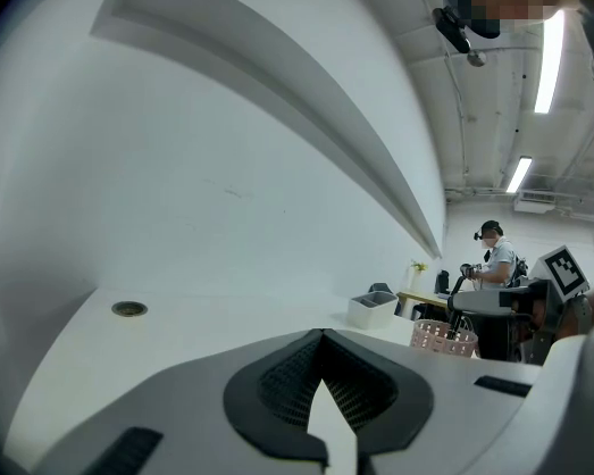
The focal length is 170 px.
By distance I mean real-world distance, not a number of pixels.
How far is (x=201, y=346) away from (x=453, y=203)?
5812 millimetres

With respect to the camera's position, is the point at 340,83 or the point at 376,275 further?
the point at 376,275

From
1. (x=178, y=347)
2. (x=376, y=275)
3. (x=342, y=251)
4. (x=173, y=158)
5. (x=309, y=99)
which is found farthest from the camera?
(x=376, y=275)

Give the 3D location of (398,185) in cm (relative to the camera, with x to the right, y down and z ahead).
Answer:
(68.9, -36.5, 103.4)

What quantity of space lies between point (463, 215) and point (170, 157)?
5739 mm

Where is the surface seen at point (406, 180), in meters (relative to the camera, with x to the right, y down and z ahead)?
(0.684, -0.374, 0.931)

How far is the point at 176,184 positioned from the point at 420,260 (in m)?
2.862

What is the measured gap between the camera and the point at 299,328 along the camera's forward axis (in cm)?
36.9

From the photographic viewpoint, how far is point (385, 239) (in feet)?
3.791

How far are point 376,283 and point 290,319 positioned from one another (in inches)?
35.31

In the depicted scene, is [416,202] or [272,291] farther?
[416,202]

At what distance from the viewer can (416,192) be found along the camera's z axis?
1130 mm

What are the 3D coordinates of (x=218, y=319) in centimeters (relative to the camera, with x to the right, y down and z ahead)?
(-17.0, 17.3, 33.4)

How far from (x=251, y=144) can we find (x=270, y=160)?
3.06 inches

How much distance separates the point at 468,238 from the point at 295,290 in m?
5.245

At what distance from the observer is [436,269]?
3.586 m

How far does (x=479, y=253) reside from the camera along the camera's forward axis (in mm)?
2974

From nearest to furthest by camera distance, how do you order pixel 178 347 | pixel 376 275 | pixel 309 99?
pixel 178 347 → pixel 309 99 → pixel 376 275

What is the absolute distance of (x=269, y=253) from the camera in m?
0.551

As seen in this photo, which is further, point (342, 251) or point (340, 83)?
point (342, 251)

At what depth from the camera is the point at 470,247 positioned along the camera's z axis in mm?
3181

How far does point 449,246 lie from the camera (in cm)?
363.0

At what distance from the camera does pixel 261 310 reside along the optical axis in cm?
43.5
